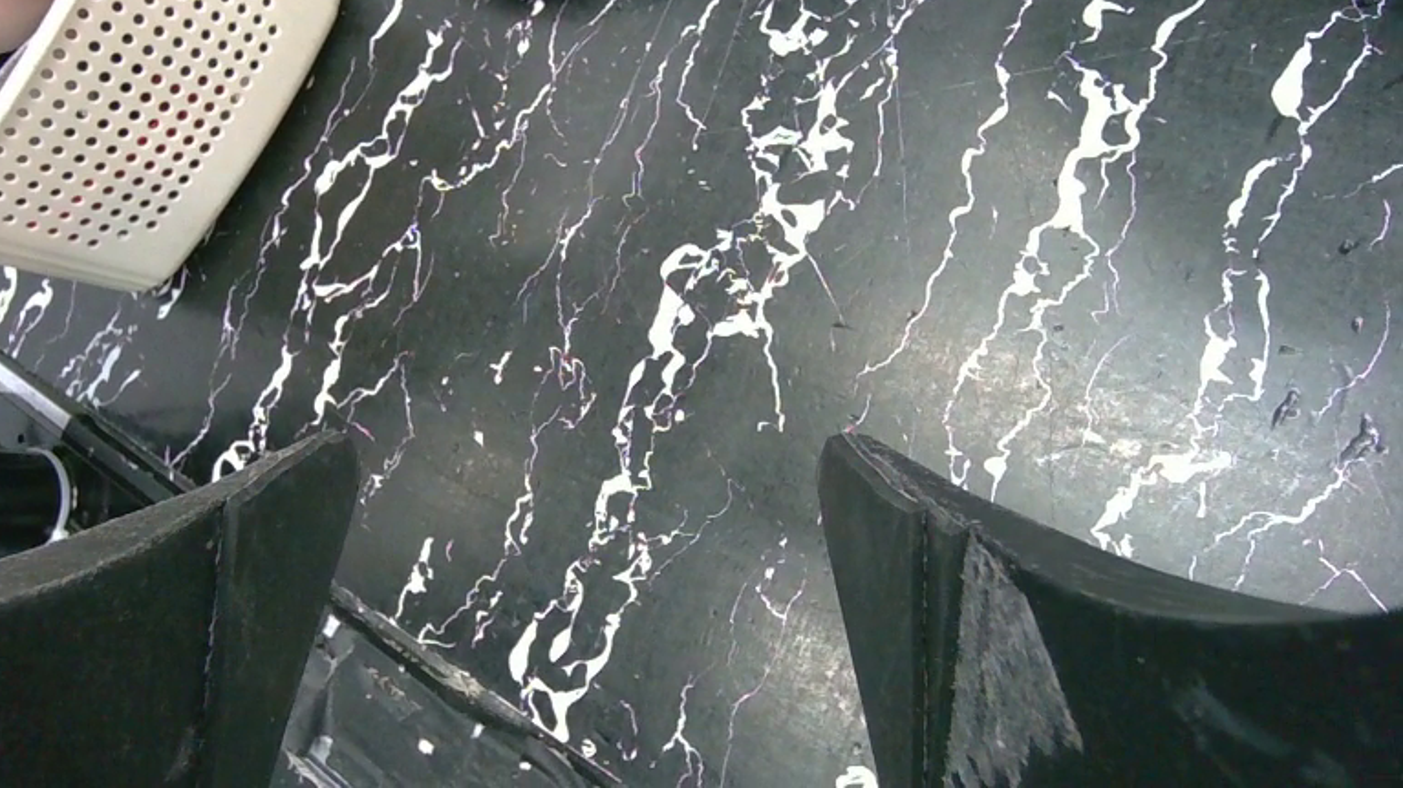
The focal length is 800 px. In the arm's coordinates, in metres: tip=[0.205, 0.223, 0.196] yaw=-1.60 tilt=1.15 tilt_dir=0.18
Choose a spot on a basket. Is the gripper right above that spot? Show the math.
Basket: at (81, 185)
Spot straight below the gripper: (787, 493)
Error right in the picture ≈ -0.313 m
Error up in the picture ≈ 0.151 m
Picture right, in the arm's axes = (cos(yaw), sin(yaw)) = (cos(-1.60), sin(-1.60)) = (-0.029, -1.000)
Picture up, in the arm's axes = (-sin(yaw), cos(yaw)) = (1.000, -0.029)
Move = error right · picture right + error up · picture up = -0.313 · (-0.029, -1.000) + 0.151 · (1.000, -0.029) = (0.160, 0.309) m
Target = tip + move = (0.205, 0.223) + (0.160, 0.309) = (0.365, 0.532) m
Length of the move = √(0.160² + 0.309²) = 0.348 m
Lined up (within 0.02 m)? 0.348 ≥ 0.02, so no
